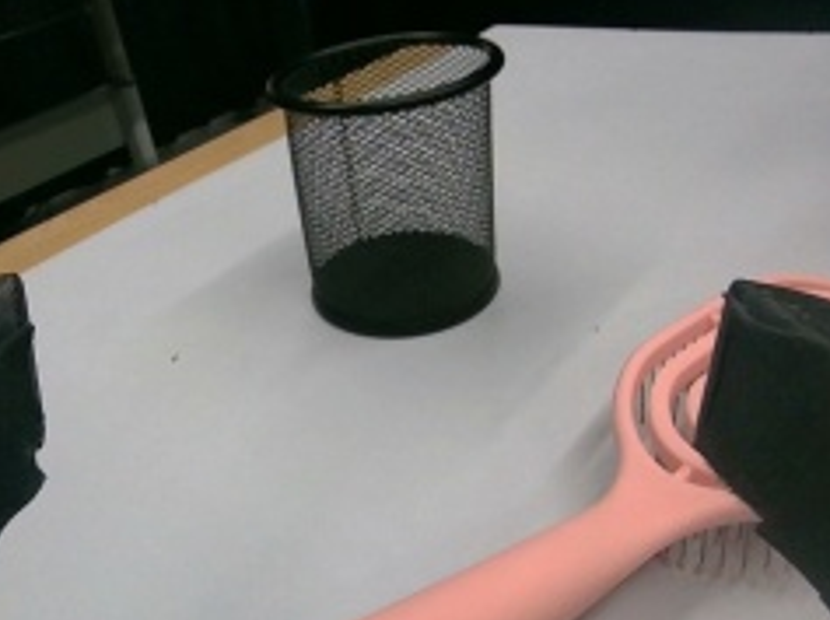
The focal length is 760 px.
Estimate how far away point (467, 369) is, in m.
0.291
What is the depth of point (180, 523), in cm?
24.6
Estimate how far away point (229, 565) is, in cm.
22.8
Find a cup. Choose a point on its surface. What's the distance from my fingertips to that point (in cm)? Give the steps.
Where the fingertips would meet: pixel (382, 356), depth ≈ 11.2 cm
Cup: pixel (372, 260), depth ≈ 30.7 cm
Forward = object depth − fingertip depth = 30.7 − 11.2 = 19.5 cm
Right of the fingertips ≈ 1.3 cm
Down from the fingertips ≈ -3.5 cm
Total distance = √(forward² + right² + down²) = √(19.5² + 1.3² + (-3.5)²) = 19.9 cm
